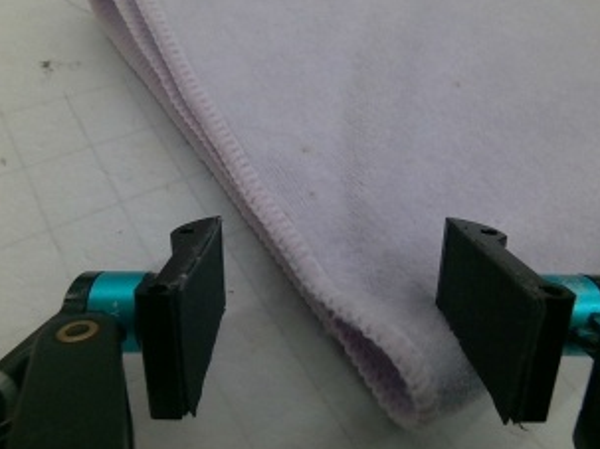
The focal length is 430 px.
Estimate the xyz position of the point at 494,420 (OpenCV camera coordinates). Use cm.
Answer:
(4.8, 4.9, 10.7)

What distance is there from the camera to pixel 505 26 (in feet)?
0.66

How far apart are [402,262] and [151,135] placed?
0.288 ft

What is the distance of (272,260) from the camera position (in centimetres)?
11.9

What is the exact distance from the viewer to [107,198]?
12.2cm

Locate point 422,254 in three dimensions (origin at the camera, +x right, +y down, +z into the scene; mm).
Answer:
(31, 8, 111)

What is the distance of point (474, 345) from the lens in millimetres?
83

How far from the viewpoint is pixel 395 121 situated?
0.15 meters

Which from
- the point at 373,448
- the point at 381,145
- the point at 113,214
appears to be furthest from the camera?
the point at 381,145

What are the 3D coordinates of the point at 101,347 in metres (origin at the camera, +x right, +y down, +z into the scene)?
(-0.028, 0.017, 0.059)

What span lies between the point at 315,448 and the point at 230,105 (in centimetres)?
9.4

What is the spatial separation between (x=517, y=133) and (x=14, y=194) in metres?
0.17

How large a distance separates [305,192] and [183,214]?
37mm

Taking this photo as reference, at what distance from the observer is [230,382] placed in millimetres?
100

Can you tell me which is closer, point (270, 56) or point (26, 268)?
point (26, 268)

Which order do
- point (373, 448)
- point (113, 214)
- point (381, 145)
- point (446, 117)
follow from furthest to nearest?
point (446, 117) → point (381, 145) → point (113, 214) → point (373, 448)

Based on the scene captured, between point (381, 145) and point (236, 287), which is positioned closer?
point (236, 287)

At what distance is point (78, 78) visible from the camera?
0.14m

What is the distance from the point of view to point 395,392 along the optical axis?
0.09 m

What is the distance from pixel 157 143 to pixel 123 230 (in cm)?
3.3

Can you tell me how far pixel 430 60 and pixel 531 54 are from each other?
5.4 cm

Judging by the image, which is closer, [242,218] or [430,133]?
[242,218]

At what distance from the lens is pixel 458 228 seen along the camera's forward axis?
0.09 m
